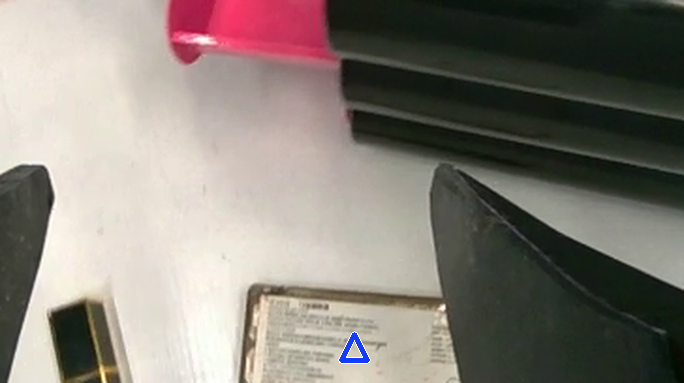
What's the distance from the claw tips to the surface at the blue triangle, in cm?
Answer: 23.4 cm.
